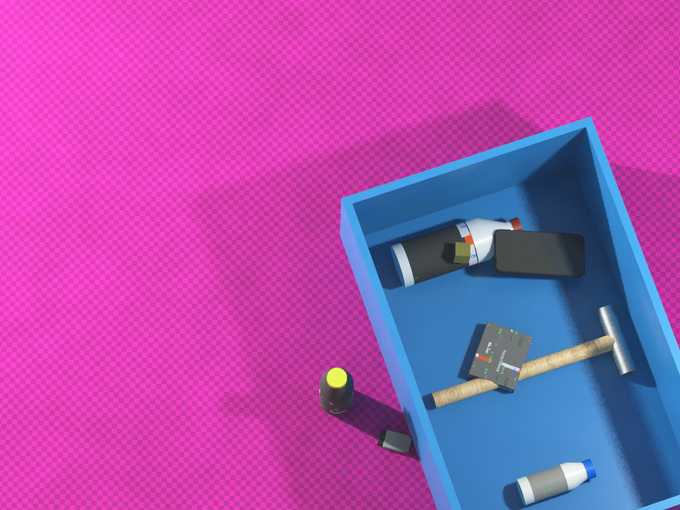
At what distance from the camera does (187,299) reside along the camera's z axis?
4.687 metres

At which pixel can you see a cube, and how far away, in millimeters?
[462, 252], 4611 millimeters

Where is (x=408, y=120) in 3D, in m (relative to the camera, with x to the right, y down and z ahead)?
(0.109, -0.213, 4.763)

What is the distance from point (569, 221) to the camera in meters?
4.721

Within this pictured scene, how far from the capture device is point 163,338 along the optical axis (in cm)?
467.2

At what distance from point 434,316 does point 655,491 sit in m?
0.438

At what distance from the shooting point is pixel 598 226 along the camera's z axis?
4.703 metres

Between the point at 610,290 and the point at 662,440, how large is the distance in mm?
251

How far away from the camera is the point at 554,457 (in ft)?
15.180

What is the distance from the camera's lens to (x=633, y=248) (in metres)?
4.487

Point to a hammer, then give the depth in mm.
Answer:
(555, 360), 4639 mm

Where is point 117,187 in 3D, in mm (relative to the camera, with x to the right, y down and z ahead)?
(-351, -107, 4732)

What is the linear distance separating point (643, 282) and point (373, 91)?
1.902ft

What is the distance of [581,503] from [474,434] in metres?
0.197

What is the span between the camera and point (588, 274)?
15.420 ft

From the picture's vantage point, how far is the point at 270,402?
4648 mm
